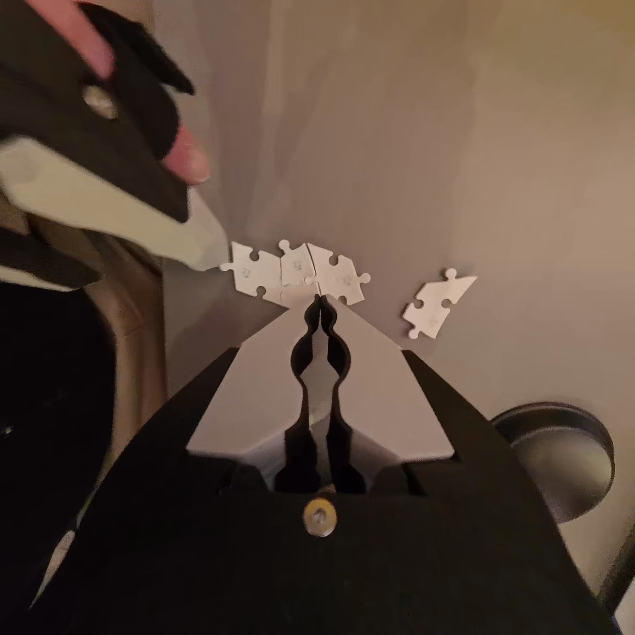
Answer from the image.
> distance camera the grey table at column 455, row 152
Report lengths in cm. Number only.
14.3
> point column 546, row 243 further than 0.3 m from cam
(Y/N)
N
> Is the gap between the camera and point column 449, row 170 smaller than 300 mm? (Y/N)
Y
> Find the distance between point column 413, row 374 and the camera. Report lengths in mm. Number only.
85
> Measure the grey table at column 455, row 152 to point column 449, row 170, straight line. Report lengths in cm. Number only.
0.8
